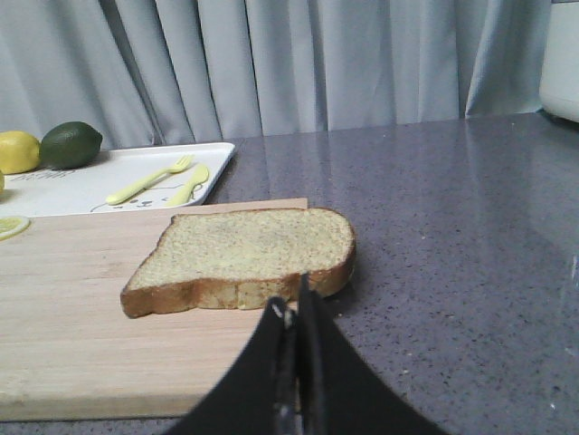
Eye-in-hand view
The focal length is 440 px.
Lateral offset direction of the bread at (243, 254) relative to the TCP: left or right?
left

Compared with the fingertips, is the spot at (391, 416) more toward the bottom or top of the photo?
bottom

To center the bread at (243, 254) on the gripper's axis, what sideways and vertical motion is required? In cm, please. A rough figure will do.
left 3, then down 6

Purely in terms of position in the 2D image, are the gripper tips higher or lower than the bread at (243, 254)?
lower

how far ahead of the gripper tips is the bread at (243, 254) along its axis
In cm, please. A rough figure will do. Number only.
17

